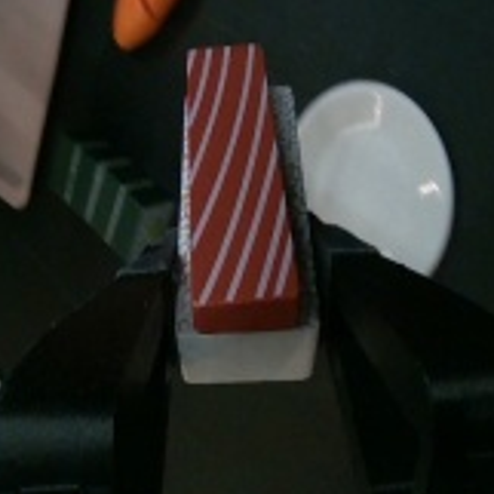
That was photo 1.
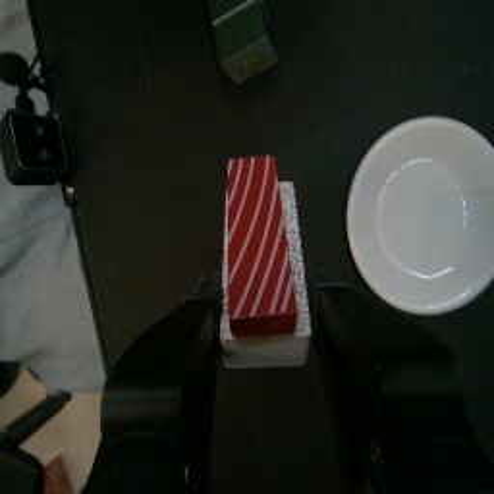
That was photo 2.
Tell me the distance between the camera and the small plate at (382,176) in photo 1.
About 29.1 centimeters from the camera.
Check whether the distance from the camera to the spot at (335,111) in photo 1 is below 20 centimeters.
no
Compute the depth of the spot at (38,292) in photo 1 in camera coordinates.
The depth is 45.5 centimeters.
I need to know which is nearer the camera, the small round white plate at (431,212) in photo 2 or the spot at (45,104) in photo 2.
The small round white plate at (431,212) in photo 2 is the nearer one.
